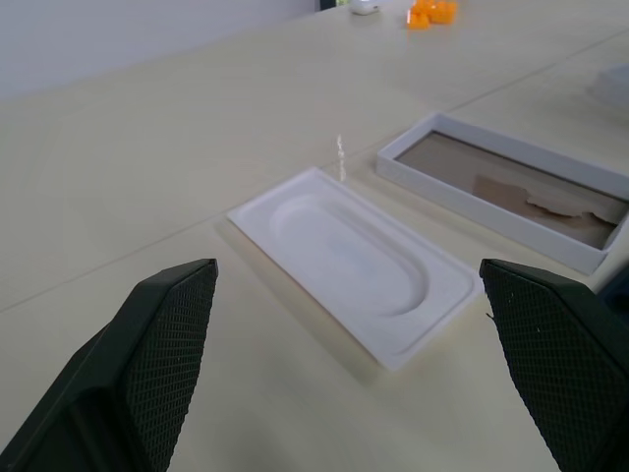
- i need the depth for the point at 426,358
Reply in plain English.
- The range from the camera to the point at 426,358 is 7.8 in.
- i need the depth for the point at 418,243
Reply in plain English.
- The range from the camera to the point at 418,243 is 10.0 in.
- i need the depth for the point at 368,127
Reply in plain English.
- The range from the camera to the point at 368,127 is 14.2 in.
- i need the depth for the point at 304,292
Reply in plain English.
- The range from the camera to the point at 304,292 is 9.2 in.
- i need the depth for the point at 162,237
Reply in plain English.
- The range from the camera to the point at 162,237 is 10.9 in.
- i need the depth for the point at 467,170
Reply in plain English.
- The range from the camera to the point at 467,170 is 12.0 in.
